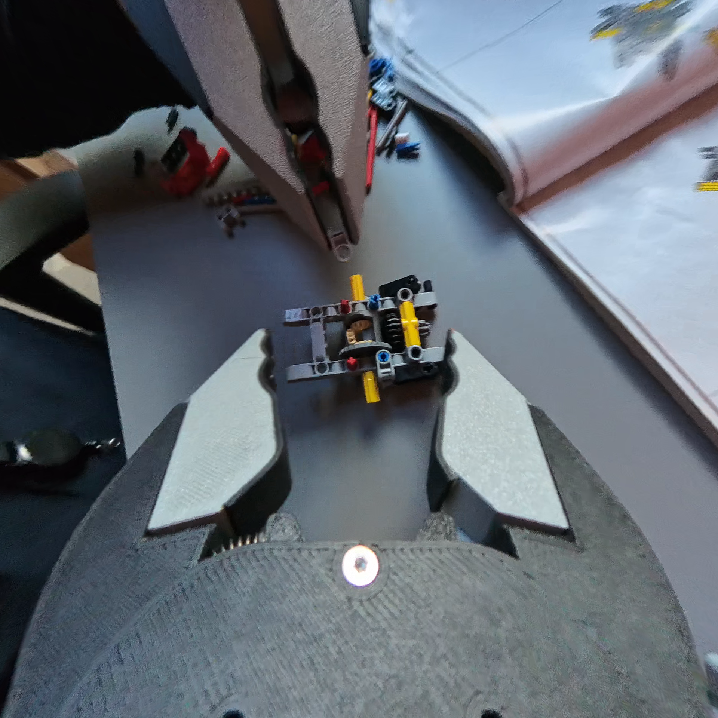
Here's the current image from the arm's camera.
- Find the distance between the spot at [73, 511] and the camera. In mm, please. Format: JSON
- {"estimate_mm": 203}
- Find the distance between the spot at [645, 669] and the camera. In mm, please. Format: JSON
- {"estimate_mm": 43}
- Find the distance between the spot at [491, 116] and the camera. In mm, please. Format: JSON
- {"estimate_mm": 164}
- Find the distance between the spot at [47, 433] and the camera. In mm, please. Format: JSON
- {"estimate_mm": 202}
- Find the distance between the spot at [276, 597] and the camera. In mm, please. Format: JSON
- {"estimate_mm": 46}
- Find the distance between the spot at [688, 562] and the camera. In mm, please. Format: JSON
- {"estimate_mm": 124}
